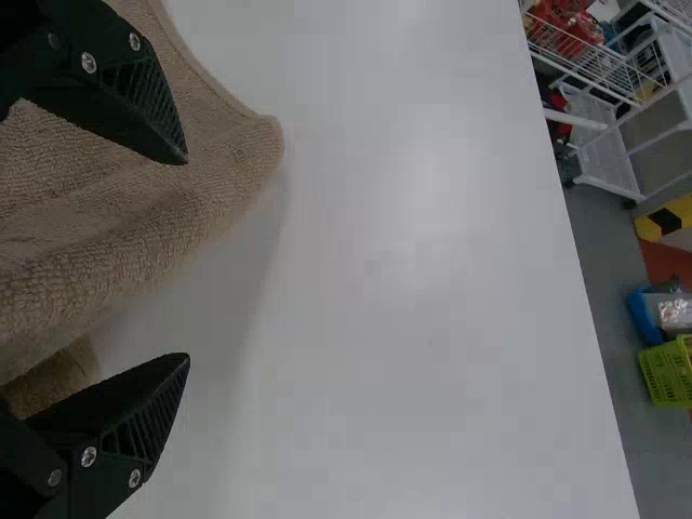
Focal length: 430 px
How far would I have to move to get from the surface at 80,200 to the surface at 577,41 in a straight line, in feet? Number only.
5

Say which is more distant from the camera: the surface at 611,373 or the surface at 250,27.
surface at 611,373

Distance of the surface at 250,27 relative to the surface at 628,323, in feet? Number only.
6

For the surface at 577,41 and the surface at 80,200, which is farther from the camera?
surface at 577,41

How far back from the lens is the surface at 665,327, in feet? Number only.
5

